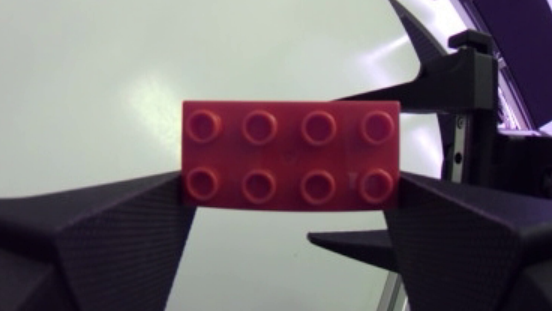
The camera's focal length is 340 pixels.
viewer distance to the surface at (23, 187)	7.5 inches.
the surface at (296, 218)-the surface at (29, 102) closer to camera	The surface at (29, 102).
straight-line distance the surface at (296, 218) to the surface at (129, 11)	10.5 inches.
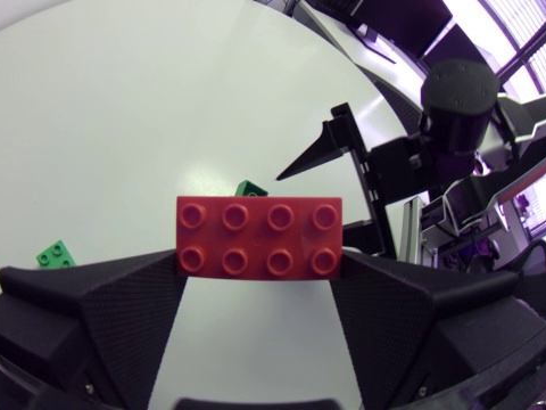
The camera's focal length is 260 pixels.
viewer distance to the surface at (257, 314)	10.0 inches.
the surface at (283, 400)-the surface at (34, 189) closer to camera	The surface at (34, 189).
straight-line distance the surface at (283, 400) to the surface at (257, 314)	4.2 inches.
